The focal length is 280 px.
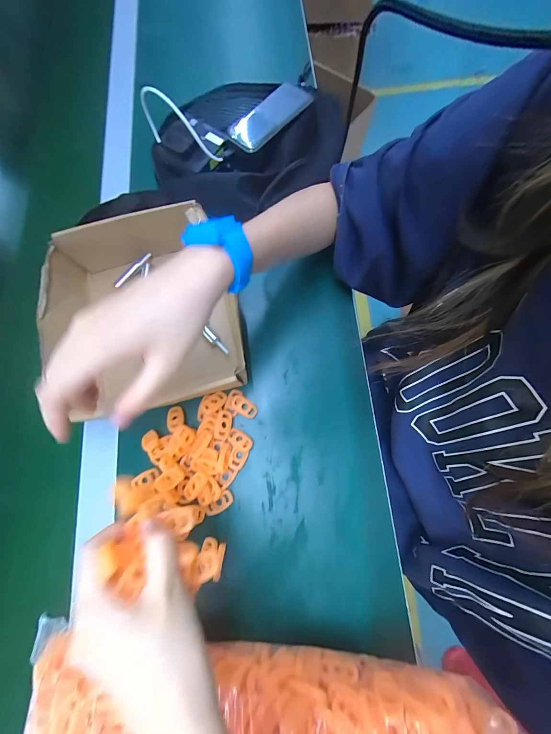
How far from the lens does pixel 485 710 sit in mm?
201

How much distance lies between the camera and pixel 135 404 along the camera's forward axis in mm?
195

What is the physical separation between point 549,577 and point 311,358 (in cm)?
26.2

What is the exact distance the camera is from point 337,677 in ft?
0.741

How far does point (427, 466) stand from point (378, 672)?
173 millimetres

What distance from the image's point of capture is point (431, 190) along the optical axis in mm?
223

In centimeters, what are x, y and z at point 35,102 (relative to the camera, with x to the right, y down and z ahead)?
(-90.3, -99.7, 106.6)

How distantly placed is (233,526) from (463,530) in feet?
0.729

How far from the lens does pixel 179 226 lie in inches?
13.68

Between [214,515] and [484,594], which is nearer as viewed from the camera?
[484,594]

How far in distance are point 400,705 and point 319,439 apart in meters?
0.205

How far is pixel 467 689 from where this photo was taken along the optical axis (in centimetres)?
21.2

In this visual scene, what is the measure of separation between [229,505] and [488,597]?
22.9 cm

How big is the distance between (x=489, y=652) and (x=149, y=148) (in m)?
0.649

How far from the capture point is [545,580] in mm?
194

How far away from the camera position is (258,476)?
31.7cm

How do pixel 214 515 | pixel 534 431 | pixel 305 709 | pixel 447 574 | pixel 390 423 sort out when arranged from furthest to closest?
pixel 390 423
pixel 214 515
pixel 447 574
pixel 305 709
pixel 534 431

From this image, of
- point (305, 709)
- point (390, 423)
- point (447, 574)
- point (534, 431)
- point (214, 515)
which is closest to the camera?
point (534, 431)

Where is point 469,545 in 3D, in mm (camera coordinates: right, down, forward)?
(177, 163, 258)

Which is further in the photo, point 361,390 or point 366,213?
point 361,390

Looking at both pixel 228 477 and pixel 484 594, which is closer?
pixel 484 594

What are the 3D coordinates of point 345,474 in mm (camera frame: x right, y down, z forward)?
(78, 121, 316)

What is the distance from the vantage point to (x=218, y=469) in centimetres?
30.1
